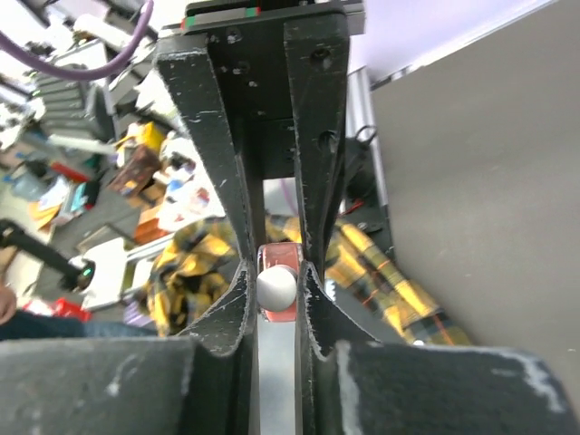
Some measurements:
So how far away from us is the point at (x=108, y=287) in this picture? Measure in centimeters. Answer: 97.2 cm.
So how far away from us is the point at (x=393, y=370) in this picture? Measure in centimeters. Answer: 3.3 cm.
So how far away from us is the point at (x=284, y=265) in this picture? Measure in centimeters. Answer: 13.9 cm.
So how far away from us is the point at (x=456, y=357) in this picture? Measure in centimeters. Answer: 3.3 cm.
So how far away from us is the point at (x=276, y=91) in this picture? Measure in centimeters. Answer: 15.2 cm.
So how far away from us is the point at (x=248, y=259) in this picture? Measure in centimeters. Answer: 16.1 cm.
